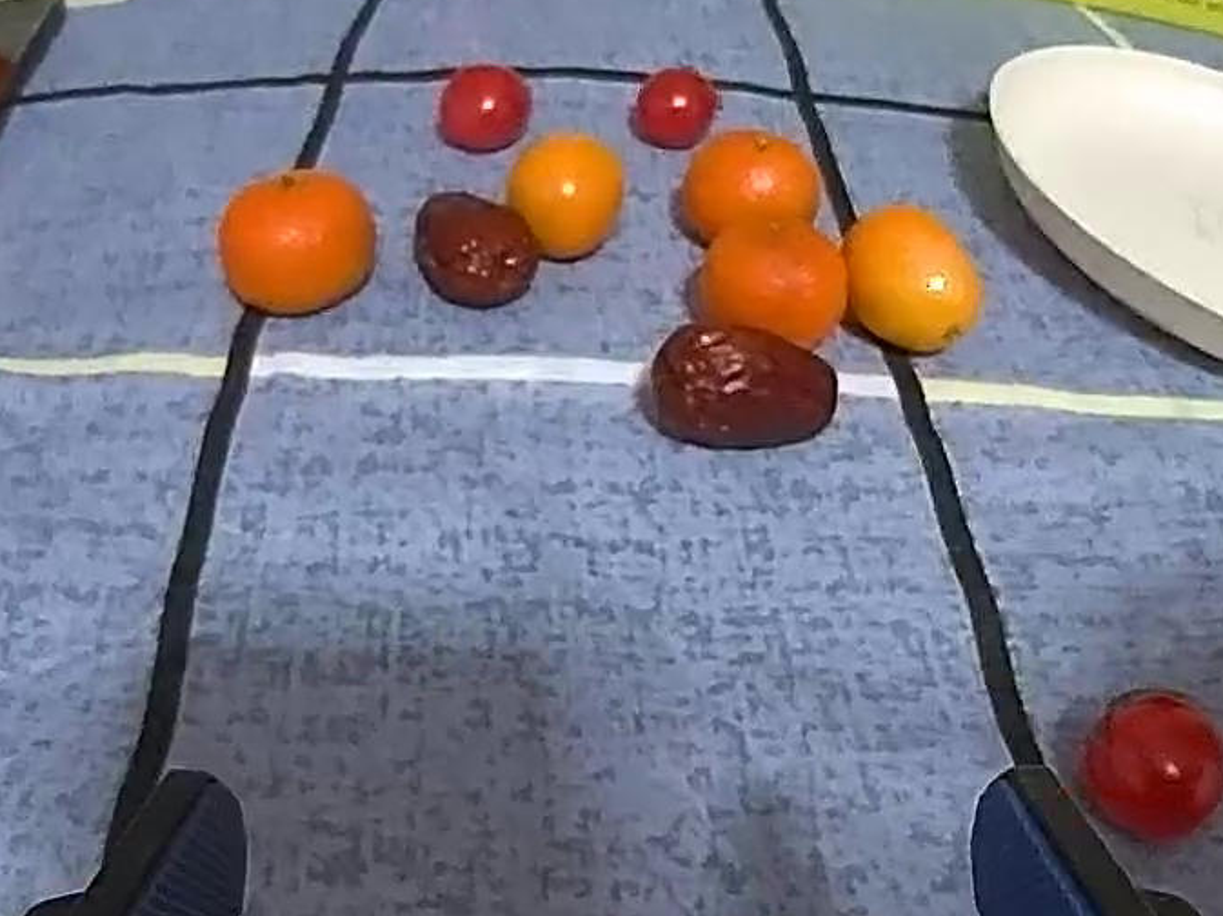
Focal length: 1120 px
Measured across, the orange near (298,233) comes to 4 centimetres.
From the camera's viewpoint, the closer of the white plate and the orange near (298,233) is the orange.
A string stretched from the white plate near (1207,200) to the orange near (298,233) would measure 30 centimetres.
